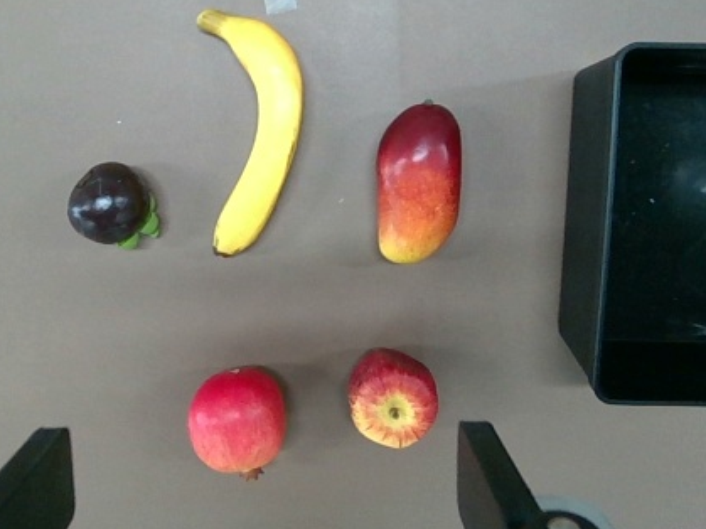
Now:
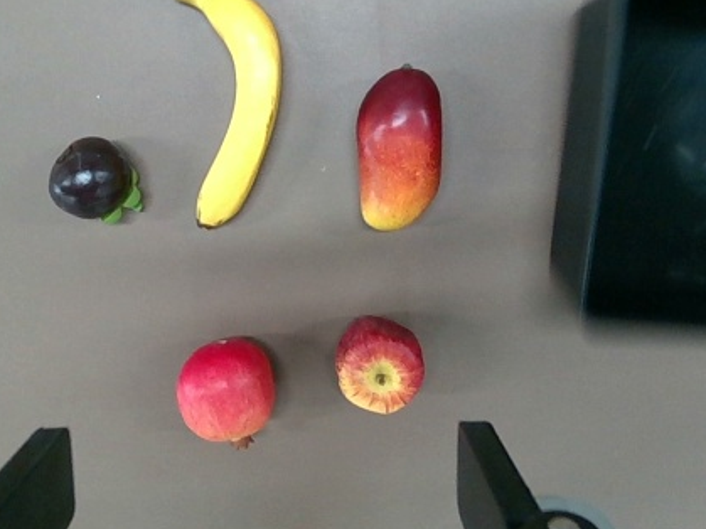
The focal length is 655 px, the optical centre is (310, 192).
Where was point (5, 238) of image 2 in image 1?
[20, 260]
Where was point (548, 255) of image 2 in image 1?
[562, 291]
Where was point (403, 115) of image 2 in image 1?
[424, 150]
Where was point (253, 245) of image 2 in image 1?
[269, 274]
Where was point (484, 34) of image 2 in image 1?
[503, 72]
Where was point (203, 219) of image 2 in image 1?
[220, 248]
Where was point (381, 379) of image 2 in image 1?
[395, 413]
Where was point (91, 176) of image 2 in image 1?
[112, 201]
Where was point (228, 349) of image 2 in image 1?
[241, 379]
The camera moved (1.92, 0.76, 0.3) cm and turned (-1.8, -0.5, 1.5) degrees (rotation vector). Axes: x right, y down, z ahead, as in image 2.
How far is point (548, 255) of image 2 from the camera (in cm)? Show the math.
In image 1: (562, 291)
Lens distortion: small
Without the rotation = (562, 291) rotated by (1.8, 0.5, -1.5) degrees = (570, 264)
Disparity in x = 570 - 548 = 22 px
Pixels from centre = 570 - 310 = 260 px
Depth = (focal length * move right - pixels from centre * move ahead) / disparity = (655 * 1.92 - 260 * 0.3) / 22 = (1257.6 - 78) / 22 = 1179.6 / 22 = 53.6 cm
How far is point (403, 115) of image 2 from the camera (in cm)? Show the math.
In image 1: (424, 150)
Lens distortion: small
Without the rotation = (424, 150) rotated by (1.8, 0.5, -1.5) degrees = (429, 126)
Disparity in x = 429 - 403 = 26 px
Pixels from centre = 429 - 310 = 119 px
Depth = (focal length * move right - pixels from centre * move ahead) / disparity = (655 * 1.92 - 119 * 0.3) / 26 = (1257.6 - 35.7) / 26 = 1221.9 / 26 = 47.0 cm
